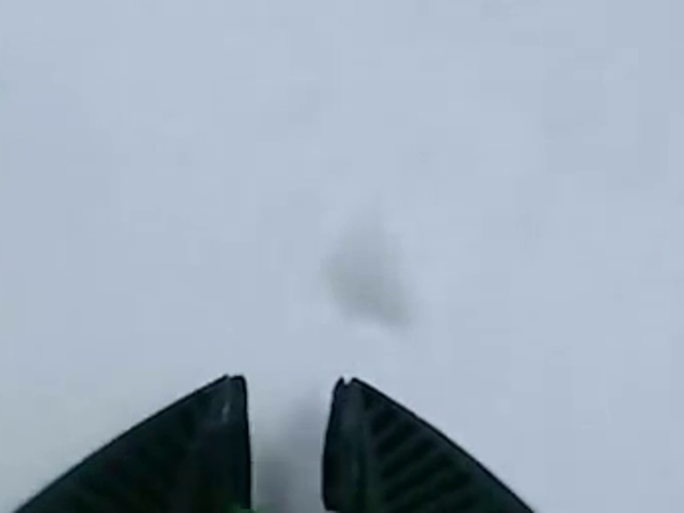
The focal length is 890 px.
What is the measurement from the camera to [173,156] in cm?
14.3

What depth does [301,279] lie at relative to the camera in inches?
5.51

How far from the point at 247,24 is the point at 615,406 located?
0.086 m

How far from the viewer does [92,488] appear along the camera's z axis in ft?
0.329

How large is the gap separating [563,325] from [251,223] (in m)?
0.052

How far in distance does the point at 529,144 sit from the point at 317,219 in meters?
0.038

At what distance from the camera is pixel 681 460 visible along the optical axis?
0.456 feet

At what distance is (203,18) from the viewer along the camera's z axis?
15.0cm

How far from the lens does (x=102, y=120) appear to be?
14.3 cm

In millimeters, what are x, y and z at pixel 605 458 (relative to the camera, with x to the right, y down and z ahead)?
(40, 31, 138)

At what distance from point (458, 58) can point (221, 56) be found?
0.131 ft

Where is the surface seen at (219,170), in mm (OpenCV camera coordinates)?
(-20, -14, 143)

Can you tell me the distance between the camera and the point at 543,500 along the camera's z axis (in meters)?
0.135

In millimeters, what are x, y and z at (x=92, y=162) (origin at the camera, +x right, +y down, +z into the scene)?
(-40, -15, 141)

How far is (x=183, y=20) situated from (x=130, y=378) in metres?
0.060

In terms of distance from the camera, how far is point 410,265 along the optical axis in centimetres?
14.3

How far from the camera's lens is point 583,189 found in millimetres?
149

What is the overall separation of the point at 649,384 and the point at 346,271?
0.050 metres
